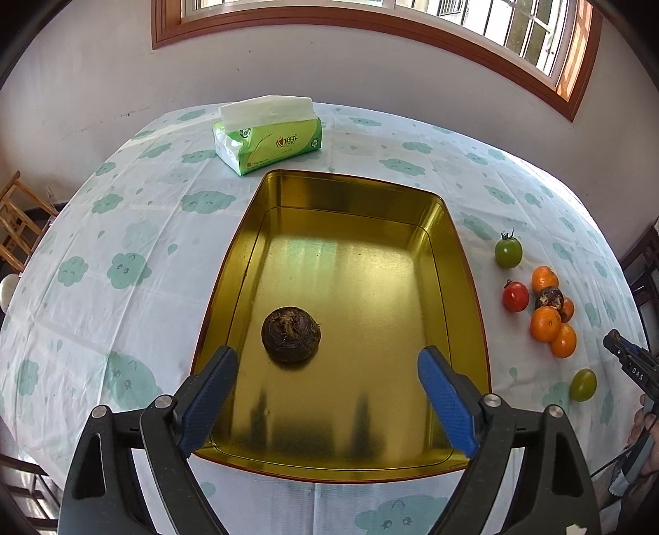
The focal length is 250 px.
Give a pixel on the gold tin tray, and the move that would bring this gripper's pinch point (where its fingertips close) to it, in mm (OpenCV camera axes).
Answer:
[466, 280], offset (107, -34, 45)

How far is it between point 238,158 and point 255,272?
0.535 ft

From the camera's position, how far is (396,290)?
0.217 metres

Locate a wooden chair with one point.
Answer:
(19, 222)

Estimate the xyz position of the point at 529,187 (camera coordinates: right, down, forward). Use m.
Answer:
(0.457, -0.209, 0.410)

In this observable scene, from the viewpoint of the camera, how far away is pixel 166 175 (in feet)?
0.957

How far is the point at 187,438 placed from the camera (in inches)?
2.24

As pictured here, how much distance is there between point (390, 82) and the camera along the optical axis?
58.1 centimetres

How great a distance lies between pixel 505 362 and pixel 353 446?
6.21 inches

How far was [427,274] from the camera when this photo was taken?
231 millimetres

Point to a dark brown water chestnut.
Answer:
(290, 334)

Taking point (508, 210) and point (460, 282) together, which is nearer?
point (460, 282)

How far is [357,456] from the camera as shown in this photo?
0.139 meters

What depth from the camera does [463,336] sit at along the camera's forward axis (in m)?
0.171

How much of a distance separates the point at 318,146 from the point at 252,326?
0.286 metres

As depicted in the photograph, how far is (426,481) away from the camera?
0.128m

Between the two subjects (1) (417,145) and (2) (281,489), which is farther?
(1) (417,145)

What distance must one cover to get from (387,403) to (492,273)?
0.626 feet

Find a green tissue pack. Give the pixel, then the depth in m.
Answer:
(269, 134), 0.274 m

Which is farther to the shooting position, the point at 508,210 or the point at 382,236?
the point at 508,210

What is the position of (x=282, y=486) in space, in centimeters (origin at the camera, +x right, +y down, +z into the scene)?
(-3.0, 13.5, 12.2)
